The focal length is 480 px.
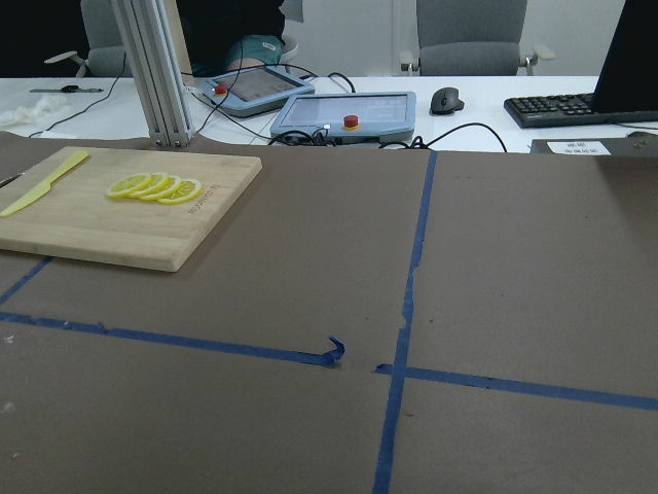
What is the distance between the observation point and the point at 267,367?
37.9 centimetres

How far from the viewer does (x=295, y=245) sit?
0.513 m

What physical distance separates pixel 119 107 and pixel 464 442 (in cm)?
125.1

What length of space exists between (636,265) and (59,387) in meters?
0.520

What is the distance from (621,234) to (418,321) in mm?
251

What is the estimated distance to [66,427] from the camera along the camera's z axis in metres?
0.346

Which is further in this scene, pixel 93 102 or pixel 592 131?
pixel 93 102

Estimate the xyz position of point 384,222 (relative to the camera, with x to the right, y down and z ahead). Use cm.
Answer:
(6.1, -2.6, 53.8)

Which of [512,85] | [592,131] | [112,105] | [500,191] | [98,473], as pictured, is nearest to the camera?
[98,473]

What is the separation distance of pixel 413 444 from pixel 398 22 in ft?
7.886

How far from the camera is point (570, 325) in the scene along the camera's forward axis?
15.52 inches

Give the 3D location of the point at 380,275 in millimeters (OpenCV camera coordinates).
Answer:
(49, 29, 463)

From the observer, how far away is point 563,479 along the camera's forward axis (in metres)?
0.292

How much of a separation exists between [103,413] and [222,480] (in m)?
0.114

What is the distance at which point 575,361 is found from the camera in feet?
1.194

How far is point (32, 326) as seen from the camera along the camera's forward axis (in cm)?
43.7

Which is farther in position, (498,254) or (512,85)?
(512,85)

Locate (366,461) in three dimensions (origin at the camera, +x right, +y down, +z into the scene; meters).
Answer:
(0.024, 0.141, 0.311)

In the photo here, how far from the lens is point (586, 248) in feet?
1.559

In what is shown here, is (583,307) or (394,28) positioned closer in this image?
(583,307)

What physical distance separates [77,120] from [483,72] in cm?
157.0

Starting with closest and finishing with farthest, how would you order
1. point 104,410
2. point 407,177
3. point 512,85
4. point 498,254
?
point 104,410
point 498,254
point 407,177
point 512,85

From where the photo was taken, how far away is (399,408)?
0.341 m
